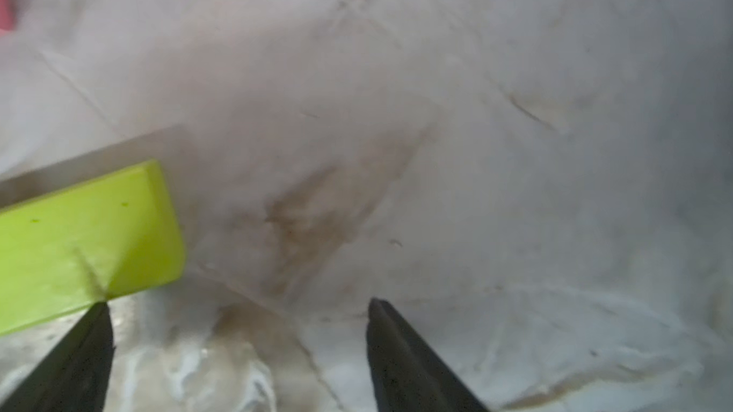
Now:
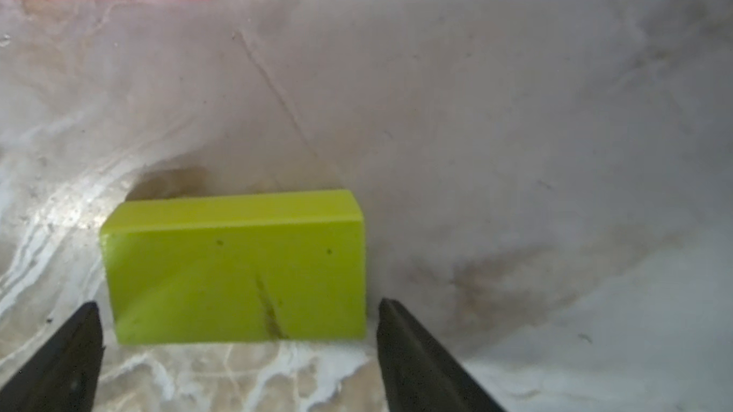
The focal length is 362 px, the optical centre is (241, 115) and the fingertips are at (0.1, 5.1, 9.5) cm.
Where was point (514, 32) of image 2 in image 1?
[245, 4]
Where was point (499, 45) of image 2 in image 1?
[238, 16]
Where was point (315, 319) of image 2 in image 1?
[131, 271]
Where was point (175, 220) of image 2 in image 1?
[0, 212]
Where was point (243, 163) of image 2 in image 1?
[67, 158]
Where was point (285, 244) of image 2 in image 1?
[89, 207]
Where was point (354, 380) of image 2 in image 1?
[215, 340]
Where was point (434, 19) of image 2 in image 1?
[183, 8]
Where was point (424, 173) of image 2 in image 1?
[214, 129]
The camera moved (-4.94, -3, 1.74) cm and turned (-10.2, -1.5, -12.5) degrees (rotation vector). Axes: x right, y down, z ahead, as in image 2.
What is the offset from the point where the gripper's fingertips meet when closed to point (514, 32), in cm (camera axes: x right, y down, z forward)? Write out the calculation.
In image 1: (245, 4)
Lens distortion: small
With the camera's turn undone = (245, 4) rotated by (10.2, 1.5, 12.5) degrees = (288, -66)
Parallax in x = 288 - 514 = -226 px
Pixels from centre = 288 - 241 = 47 px
Depth = (focal length * move right - pixels from centre * move ahead) / parallax = (362 * (-4.94) - 47 * 1.74) / (-226) = (-1788.28 - 81.78) / (-226) = -1870.06 / (-226) = 8.3 cm
Right of the camera = (x - centre x) * depth / focal length = (514 - 241) * 8.3 / 362 = 6.3 cm
Down from the camera = (y - centre y) * depth / focal length = (32 - 115) * 8.3 / 362 = -1.9 cm
From the fingertips = (right, down, depth) - fingertips = (6.3, -1.9, 8.3) - (0.1, 5.1, 9.5) = (6.2, -7.0, -1.2) cm
Between the fingers? no
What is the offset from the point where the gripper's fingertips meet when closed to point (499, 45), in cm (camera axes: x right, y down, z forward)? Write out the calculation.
In image 1: (238, 16)
Lens distortion: small
With the camera's turn undone = (238, 16) rotated by (10.2, 1.5, 12.5) degrees = (278, -54)
Parallax in x = 278 - 499 = -221 px
Pixels from centre = 278 - 241 = 37 px
Depth = (focal length * move right - pixels from centre * move ahead) / parallax = (362 * (-4.94) - 37 * 1.74) / (-221) = (-1788.28 - 64.38) / (-221) = -1852.66 / (-221) = 8.4 cm
Right of the camera = (x - centre x) * depth / focal length = (499 - 241) * 8.4 / 362 = 6.0 cm
Down from the camera = (y - centre y) * depth / focal length = (45 - 115) * 8.4 / 362 = -1.6 cm
From the fingertips = (right, down, depth) - fingertips = (6.0, -1.6, 8.4) - (0.1, 5.1, 9.5) = (5.9, -6.7, -1.1) cm
Between the fingers? no
